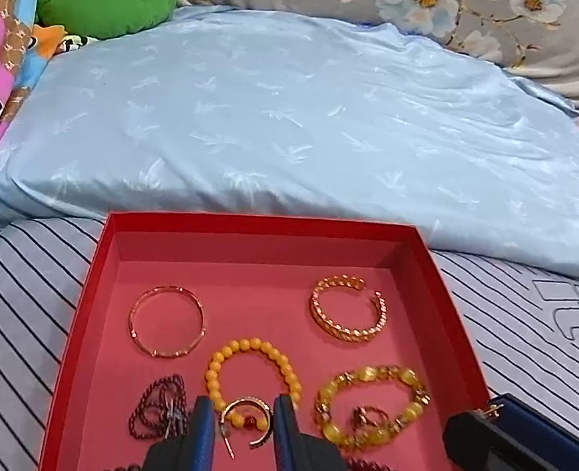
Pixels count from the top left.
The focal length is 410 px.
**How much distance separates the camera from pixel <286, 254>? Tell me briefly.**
324 millimetres, roughly.

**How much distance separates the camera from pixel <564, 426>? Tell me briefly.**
247 millimetres, roughly.

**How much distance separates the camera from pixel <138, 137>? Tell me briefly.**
390 millimetres, roughly.

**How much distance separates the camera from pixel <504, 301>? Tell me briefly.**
344 millimetres, roughly.

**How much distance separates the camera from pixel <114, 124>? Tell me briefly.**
407 millimetres, roughly.

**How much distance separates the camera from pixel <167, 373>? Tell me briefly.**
239 millimetres, roughly.

